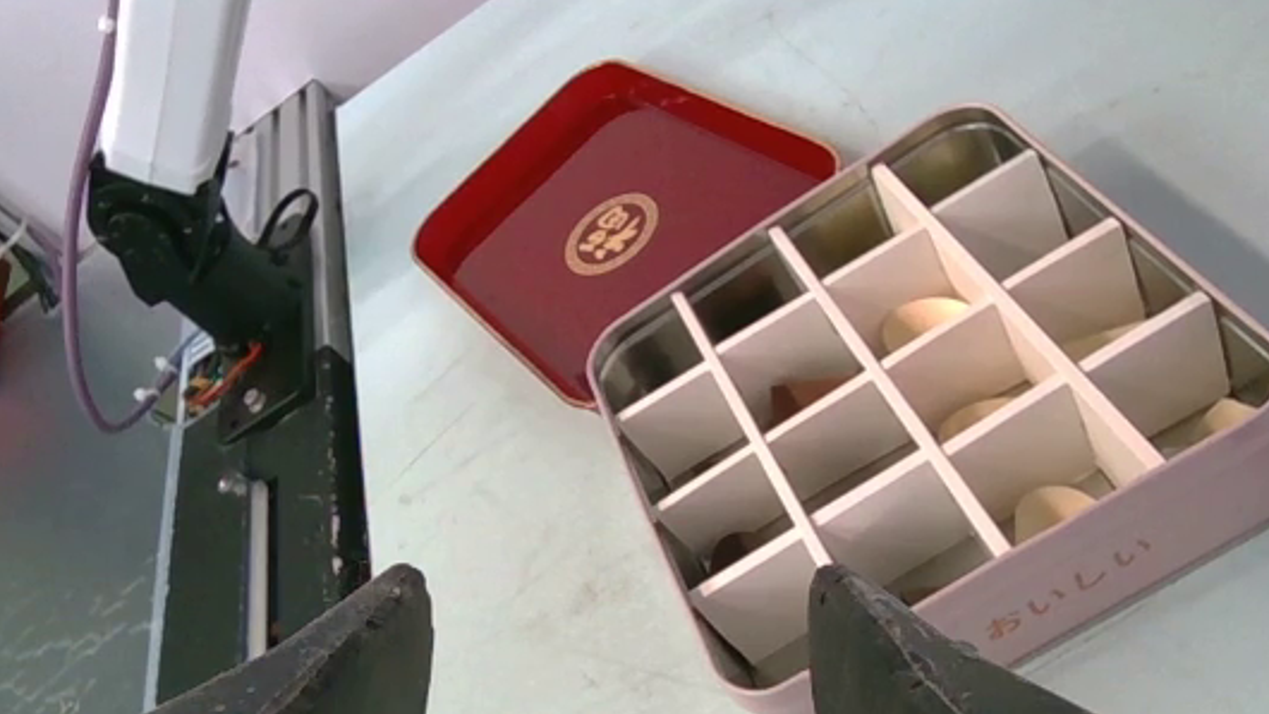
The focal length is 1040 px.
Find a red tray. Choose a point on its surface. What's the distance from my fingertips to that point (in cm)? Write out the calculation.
Where the fingertips would meet: pixel (614, 593), depth ≈ 14.9 cm
Red tray: pixel (635, 178), depth ≈ 56.1 cm
Ahead = object depth − fingertip depth = 56.1 − 14.9 = 41.2 cm
Right of the fingertips ≈ 0.9 cm
Down from the fingertips ≈ -17.6 cm
Total distance = √(ahead² + right² + down²) = √(41.2² + 0.9² + (-17.6)²) = 44.8 cm
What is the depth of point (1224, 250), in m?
0.362
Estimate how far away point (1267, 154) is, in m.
0.374
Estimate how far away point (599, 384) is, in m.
0.413
